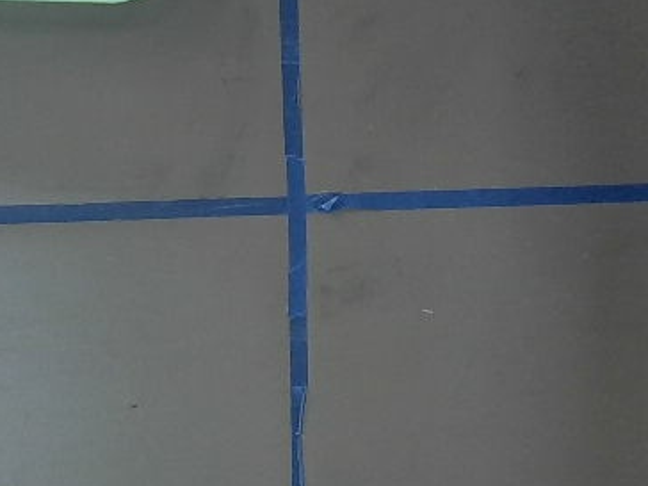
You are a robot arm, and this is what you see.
how far away is the surface at 59,467 from the camera in this shot
Round it. Write numbers in words.

forty-five centimetres

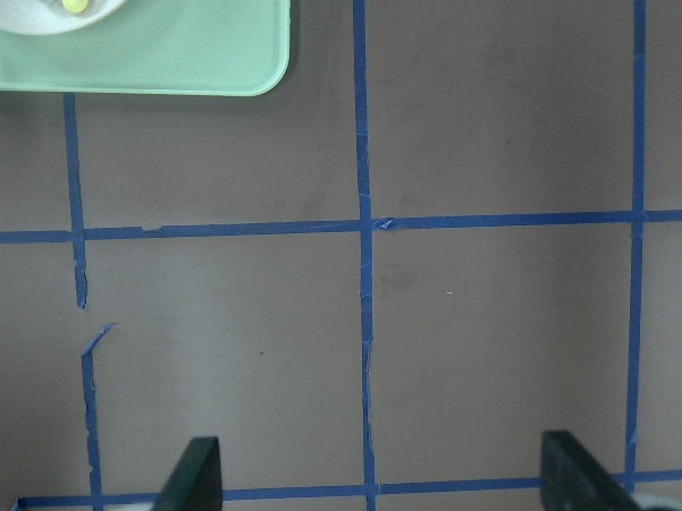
how far away is the surface at 188,229 from the camera in this shot
Round it. Write numbers in words.

forty-five centimetres

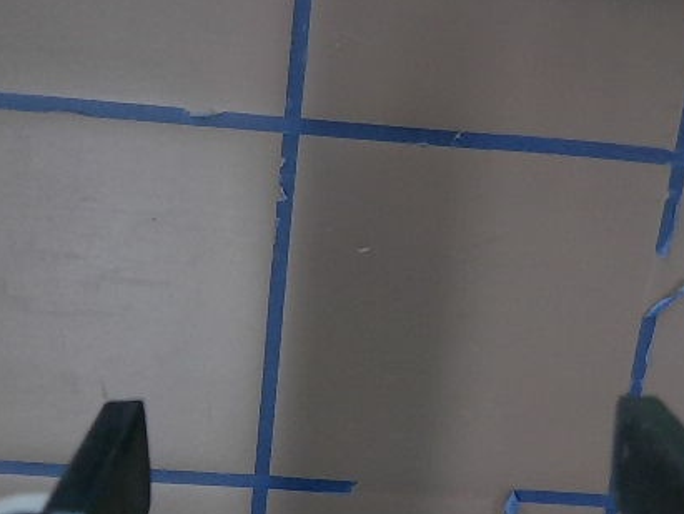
how far away is the surface at 421,142 from the camera in this shot
Round it. Write numbers in words.

forty-seven centimetres

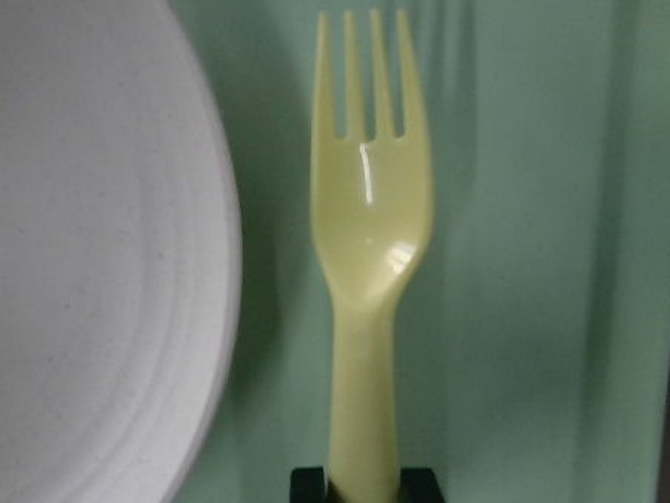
how far away is the surface at 286,136 from the camera in this shot
Round it. Write numbers in words.

sixteen centimetres

